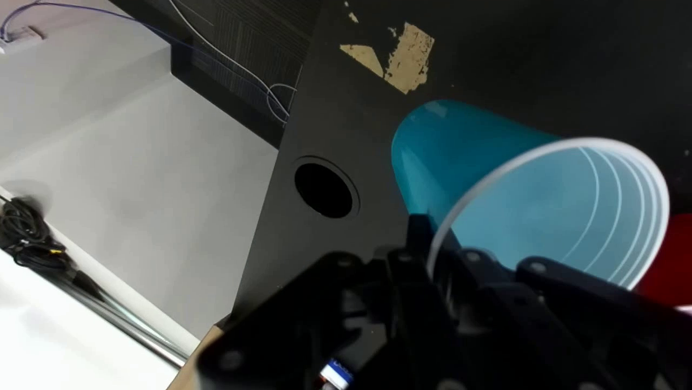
depth at the surface at 181,167 - 119.8 centimetres.
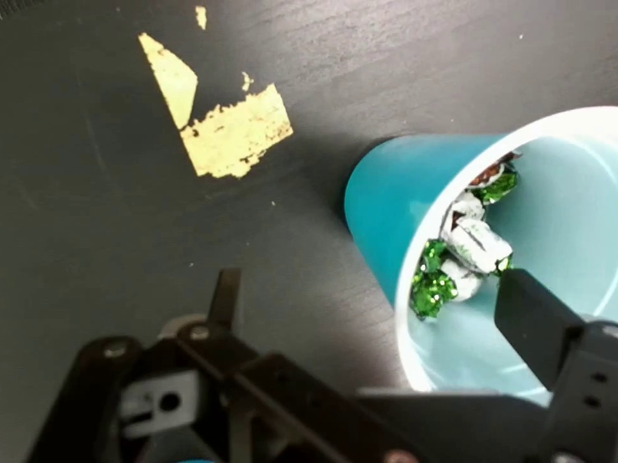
depth at the surface at 148,259 - 23.1 centimetres.
